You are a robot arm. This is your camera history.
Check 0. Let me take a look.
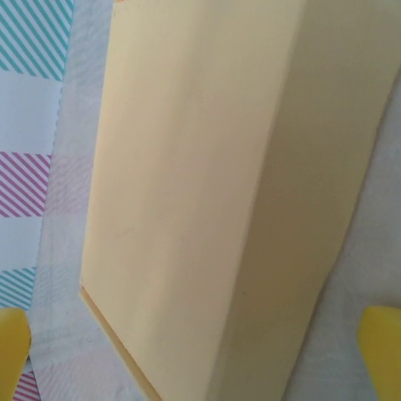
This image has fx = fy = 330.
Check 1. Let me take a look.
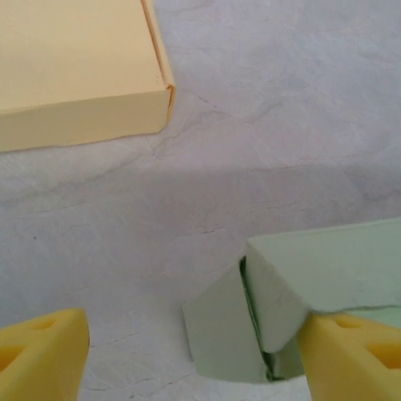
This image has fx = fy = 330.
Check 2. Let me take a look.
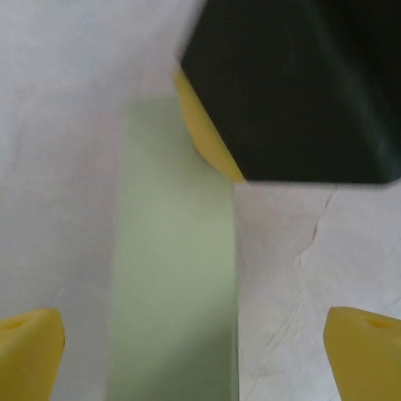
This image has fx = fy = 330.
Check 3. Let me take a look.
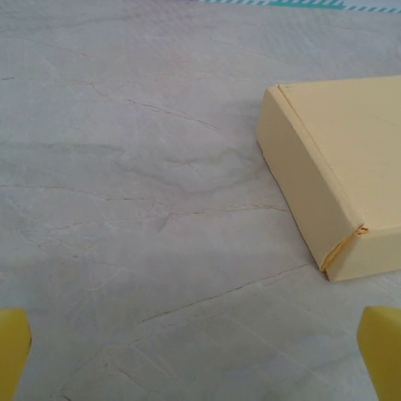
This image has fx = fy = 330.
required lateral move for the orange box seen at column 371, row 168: Right.
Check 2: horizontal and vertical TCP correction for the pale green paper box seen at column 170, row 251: Left: 0.7 centimetres, up: 1.1 centimetres.
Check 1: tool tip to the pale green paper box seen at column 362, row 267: 5.5 centimetres.
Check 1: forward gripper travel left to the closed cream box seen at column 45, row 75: 15.8 centimetres.
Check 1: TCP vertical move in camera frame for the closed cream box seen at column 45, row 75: Up.
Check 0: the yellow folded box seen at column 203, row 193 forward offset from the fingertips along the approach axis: 2.0 centimetres.
